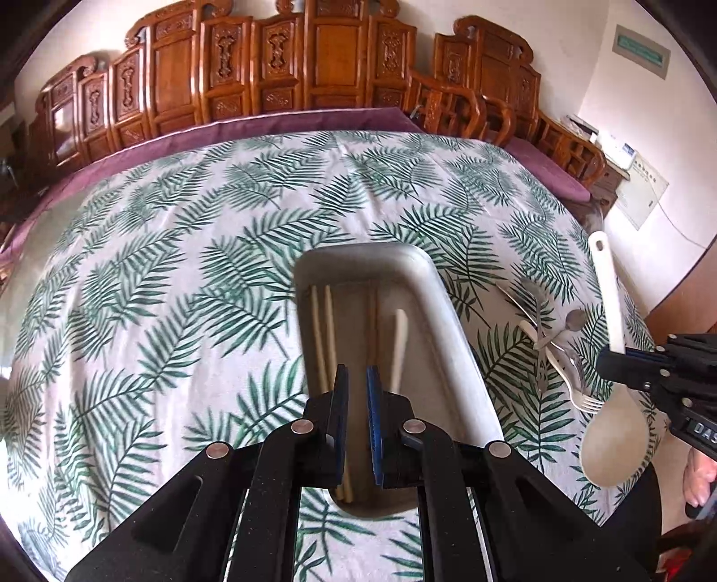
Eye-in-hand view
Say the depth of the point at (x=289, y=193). The range from the camera to the point at (x=289, y=193) is 36.4 cm.
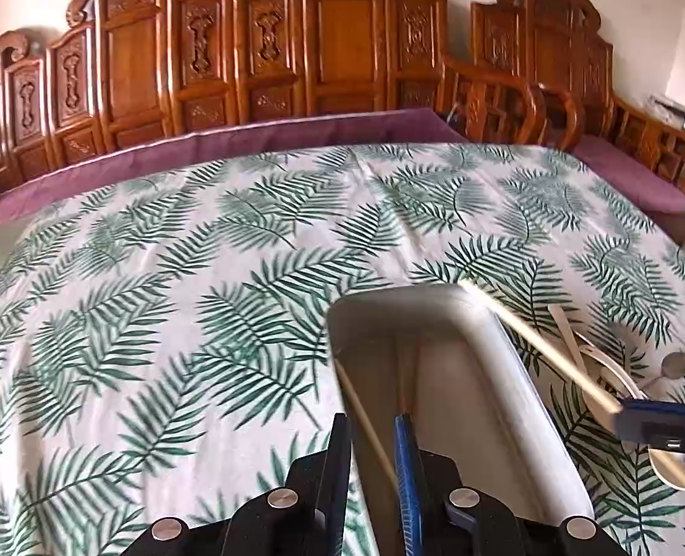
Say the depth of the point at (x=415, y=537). The range from the camera to the point at (x=415, y=537) is 6.3 cm.
